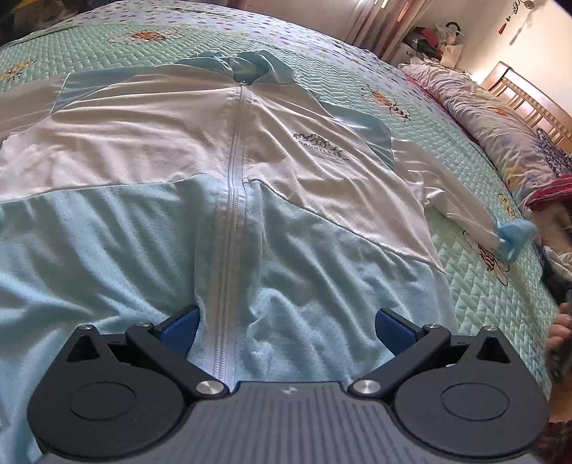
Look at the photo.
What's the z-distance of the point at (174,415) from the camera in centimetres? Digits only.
4.8
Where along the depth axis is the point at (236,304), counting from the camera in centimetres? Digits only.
14.8
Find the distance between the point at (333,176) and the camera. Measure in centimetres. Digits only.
25.3
